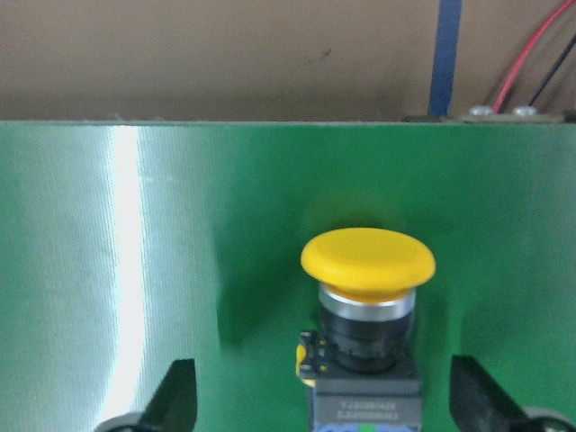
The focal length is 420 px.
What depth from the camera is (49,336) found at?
6.29 inches

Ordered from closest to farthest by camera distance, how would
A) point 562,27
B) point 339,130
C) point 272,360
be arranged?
1. point 339,130
2. point 272,360
3. point 562,27

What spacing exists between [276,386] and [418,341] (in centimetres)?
5.6

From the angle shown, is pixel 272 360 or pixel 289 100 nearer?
pixel 272 360

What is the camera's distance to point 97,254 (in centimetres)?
15.1

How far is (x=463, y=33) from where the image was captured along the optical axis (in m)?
0.193

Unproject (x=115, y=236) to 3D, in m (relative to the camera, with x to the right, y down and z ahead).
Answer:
(-0.062, 0.007, 0.150)

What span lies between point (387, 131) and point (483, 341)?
0.085 m

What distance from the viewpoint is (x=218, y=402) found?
6.41 inches

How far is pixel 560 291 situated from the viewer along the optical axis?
5.80 inches

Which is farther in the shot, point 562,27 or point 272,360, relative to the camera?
point 562,27

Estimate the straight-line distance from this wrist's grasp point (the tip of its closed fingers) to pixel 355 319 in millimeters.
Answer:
43

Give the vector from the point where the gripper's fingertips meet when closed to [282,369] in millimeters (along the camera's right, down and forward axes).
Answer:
(-15, 1, -1)

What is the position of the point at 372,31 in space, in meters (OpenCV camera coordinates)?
(0.038, -0.086, 0.195)

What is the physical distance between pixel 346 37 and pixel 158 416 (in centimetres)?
17.2

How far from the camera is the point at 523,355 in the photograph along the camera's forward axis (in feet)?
0.504

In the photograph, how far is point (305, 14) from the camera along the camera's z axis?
0.638ft

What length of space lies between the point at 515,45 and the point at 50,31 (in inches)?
8.67

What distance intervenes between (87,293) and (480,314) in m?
0.144

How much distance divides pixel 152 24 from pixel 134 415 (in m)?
0.173

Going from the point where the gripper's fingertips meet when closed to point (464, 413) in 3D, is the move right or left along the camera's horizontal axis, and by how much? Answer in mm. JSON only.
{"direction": "right", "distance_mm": 44}

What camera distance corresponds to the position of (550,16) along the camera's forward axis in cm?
19.0

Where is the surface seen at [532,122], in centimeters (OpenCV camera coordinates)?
(7.9, -3.0, 13.6)

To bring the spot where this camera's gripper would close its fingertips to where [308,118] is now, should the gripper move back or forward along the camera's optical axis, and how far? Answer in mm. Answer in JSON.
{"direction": "forward", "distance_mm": 45}

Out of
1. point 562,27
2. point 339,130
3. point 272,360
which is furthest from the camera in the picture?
point 562,27

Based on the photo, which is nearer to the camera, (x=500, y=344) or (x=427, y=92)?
(x=500, y=344)

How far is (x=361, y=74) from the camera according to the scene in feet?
0.654
